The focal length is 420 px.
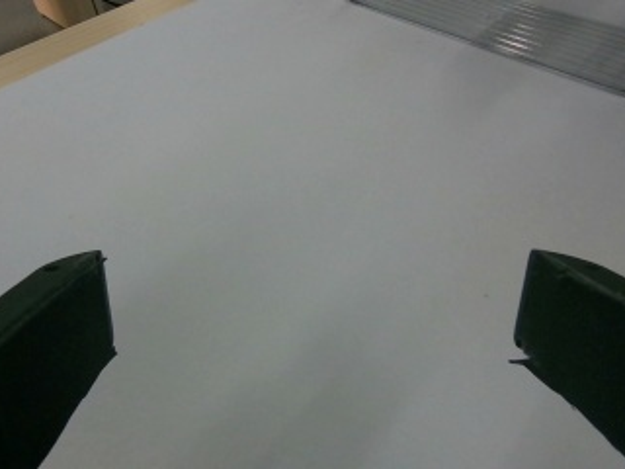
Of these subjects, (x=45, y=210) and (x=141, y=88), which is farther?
(x=141, y=88)

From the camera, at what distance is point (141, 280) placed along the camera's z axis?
0.20m

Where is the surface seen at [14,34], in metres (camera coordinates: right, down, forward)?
(-1.278, -0.862, 1.699)

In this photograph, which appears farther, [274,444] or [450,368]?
[450,368]

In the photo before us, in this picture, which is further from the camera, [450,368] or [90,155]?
[90,155]

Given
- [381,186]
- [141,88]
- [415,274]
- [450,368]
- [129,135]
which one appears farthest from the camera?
[141,88]

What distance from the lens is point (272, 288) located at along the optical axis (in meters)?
0.20

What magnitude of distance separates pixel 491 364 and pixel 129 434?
15.1 centimetres

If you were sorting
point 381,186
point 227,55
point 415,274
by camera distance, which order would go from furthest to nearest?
1. point 227,55
2. point 381,186
3. point 415,274

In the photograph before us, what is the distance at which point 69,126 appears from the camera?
0.907 feet

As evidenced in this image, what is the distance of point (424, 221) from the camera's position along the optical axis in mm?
235

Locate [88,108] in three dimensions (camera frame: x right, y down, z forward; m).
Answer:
(-0.160, -0.090, 0.290)

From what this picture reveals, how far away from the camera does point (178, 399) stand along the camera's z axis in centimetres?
16.8

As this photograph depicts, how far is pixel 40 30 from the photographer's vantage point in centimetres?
171.9

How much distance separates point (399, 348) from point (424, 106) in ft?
0.60

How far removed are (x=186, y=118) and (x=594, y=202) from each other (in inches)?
10.02

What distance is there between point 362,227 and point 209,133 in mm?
122

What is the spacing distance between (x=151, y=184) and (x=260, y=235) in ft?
0.26

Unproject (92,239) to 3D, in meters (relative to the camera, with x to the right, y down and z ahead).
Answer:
(-0.118, 0.003, 0.217)

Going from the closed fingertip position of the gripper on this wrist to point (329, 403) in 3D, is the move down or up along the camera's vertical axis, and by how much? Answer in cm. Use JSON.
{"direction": "down", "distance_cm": 6.2}

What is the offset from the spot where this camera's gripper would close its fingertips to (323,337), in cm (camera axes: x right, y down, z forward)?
(0.3, 3.9, 7.7)

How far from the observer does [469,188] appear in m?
0.25

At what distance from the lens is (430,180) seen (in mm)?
255

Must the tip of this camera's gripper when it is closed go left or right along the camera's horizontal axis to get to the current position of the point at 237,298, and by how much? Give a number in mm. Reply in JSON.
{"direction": "left", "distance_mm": 37}

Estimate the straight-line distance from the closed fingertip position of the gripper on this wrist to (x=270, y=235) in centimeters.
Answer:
11.4

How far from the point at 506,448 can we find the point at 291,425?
0.08 m

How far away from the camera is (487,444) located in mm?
165
